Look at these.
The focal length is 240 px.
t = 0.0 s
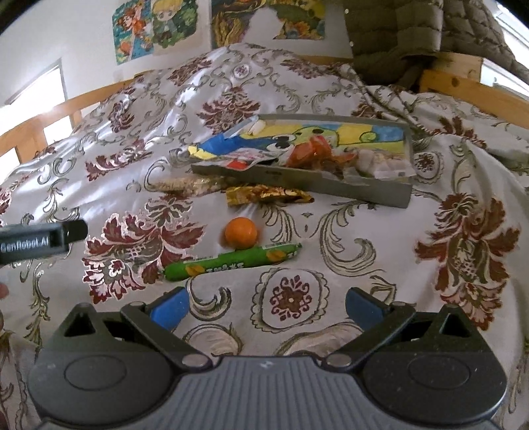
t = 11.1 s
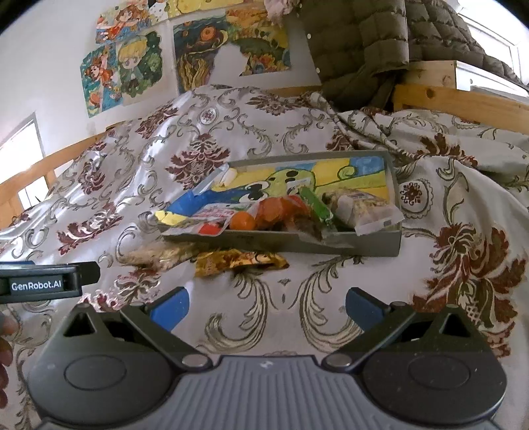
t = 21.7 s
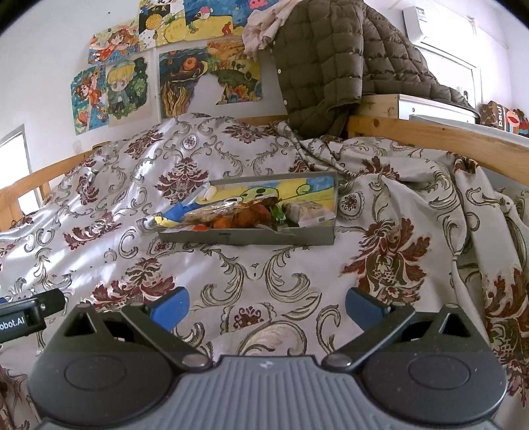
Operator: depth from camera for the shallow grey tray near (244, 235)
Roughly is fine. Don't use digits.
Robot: Forty centimetres
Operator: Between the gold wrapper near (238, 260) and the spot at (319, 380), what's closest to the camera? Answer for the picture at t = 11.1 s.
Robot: The spot at (319, 380)
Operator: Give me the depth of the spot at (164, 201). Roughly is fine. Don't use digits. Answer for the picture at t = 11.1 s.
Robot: Fifty centimetres
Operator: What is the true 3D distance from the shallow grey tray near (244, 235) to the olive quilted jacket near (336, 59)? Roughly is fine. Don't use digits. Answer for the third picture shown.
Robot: Sixty-five centimetres
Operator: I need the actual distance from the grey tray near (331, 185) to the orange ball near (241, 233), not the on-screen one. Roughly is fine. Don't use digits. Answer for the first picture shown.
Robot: Thirteen centimetres
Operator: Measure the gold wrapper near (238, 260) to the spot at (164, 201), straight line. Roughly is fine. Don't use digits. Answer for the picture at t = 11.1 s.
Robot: Thirty-one centimetres
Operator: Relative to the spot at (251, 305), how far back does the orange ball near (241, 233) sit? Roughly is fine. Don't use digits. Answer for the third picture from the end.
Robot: Five centimetres
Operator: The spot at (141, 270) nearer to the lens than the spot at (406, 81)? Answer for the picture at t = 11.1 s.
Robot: Yes
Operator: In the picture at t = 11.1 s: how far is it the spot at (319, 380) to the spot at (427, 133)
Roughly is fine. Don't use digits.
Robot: Forty-three centimetres
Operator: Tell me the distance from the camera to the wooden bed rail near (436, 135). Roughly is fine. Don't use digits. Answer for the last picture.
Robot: Thirty-eight centimetres
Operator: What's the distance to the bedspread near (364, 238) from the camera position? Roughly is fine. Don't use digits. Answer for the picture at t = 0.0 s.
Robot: Twenty-four centimetres
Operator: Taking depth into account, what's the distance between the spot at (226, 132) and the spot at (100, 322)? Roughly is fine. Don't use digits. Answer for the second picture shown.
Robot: Sixty-three centimetres
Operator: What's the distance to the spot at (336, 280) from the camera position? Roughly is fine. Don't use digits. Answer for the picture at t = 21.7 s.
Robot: Twenty-nine centimetres
